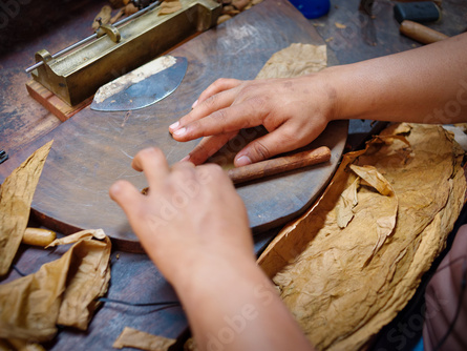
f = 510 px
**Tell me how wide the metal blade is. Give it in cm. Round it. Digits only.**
4

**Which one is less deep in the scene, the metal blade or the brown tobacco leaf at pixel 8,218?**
brown tobacco leaf

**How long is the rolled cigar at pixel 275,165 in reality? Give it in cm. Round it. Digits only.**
18

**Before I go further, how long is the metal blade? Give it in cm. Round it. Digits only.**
11

